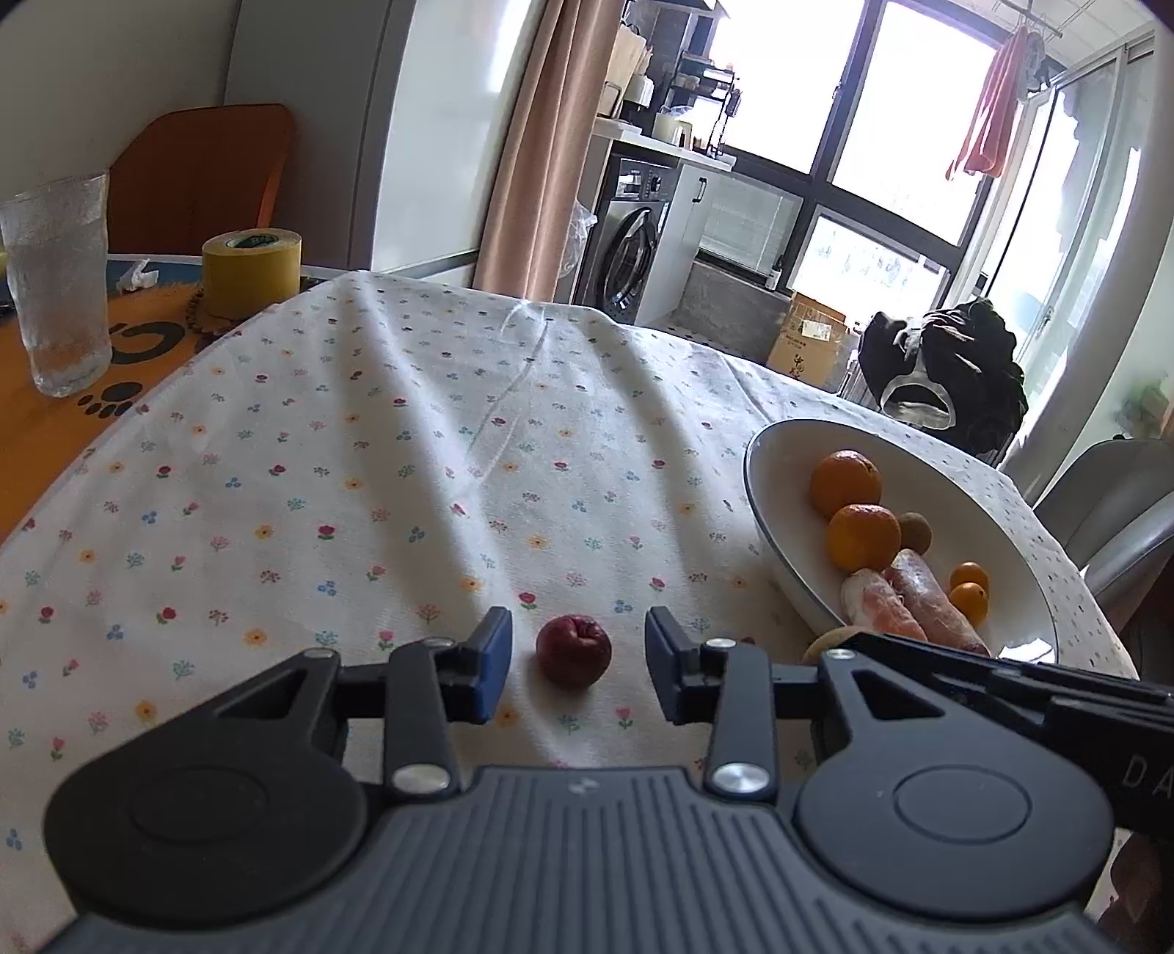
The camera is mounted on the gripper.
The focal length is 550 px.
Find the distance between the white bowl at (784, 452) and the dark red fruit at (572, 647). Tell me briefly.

Looks like 17.0 centimetres.

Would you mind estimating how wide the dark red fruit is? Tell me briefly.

Around 2.4 centimetres, I'd say.

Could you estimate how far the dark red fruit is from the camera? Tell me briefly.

Roughly 16.6 centimetres from the viewpoint.

